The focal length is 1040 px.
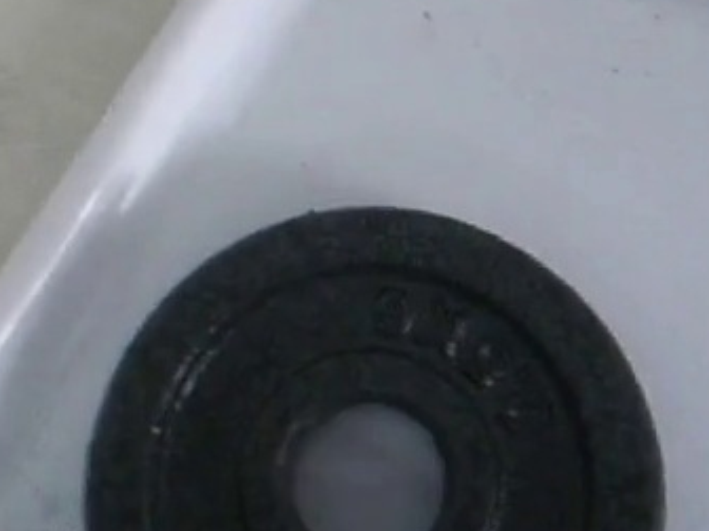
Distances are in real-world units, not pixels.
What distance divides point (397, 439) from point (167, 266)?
0.163 ft

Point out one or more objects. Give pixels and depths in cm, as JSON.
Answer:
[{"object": "black plate", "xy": [212, 485], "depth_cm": 15.4}, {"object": "white tray", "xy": [526, 43], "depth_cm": 18.6}]

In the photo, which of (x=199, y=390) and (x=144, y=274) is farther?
(x=144, y=274)

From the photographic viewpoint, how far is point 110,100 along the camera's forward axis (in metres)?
0.187

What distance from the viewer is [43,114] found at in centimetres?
18.7

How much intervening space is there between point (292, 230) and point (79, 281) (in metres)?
0.043

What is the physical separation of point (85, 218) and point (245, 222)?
1.12 inches

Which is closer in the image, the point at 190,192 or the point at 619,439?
the point at 619,439

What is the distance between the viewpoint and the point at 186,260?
179 millimetres

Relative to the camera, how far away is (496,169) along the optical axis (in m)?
0.181

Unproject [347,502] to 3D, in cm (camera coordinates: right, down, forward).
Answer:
(-0.1, 3.6, 16.2)

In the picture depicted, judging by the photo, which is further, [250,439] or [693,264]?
[693,264]

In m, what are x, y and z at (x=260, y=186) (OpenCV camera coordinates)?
(-0.017, -0.014, 0.182)

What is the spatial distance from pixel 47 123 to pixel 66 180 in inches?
0.47

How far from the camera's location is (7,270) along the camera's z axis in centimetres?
17.9

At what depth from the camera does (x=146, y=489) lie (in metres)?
0.154

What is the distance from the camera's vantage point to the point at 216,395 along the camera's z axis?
0.157m

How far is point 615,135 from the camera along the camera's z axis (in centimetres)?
18.2
